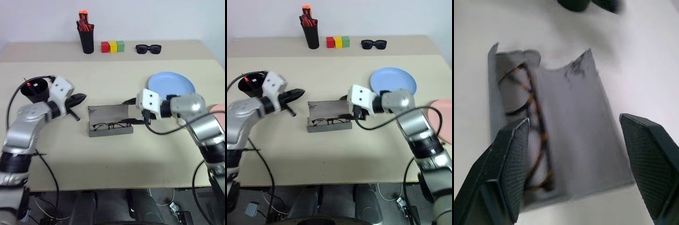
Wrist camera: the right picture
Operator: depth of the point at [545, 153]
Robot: 17.5 cm
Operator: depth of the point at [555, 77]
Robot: 23.4 cm
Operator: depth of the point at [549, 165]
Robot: 16.9 cm
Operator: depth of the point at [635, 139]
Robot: 8.7 cm
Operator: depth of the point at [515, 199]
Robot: 7.1 cm
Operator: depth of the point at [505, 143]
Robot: 7.0 cm
